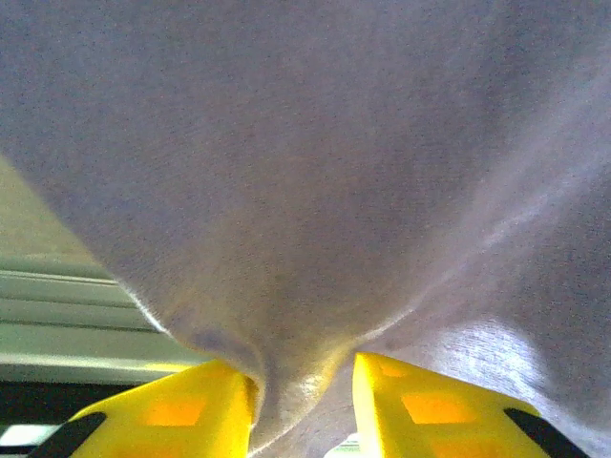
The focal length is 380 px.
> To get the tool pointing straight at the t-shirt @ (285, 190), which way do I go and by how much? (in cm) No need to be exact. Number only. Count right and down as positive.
(0, -5)
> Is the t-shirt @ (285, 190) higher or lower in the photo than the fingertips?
higher
